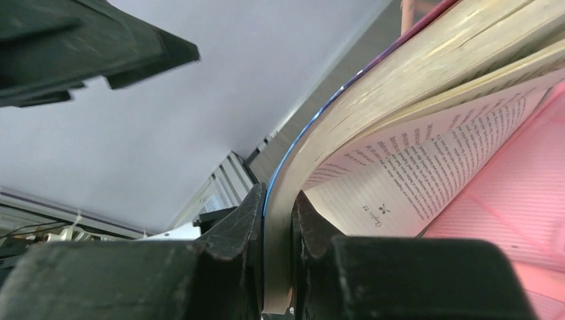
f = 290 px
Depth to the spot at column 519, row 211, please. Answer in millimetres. Roughly 233 mm.
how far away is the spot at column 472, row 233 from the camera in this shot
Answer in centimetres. The depth is 25.0 cm.
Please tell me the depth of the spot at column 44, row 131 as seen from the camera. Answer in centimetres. Maybe 49.8 cm.
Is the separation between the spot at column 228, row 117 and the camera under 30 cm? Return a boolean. false
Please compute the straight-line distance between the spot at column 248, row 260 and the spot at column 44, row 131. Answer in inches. Looks like 23.5 in.
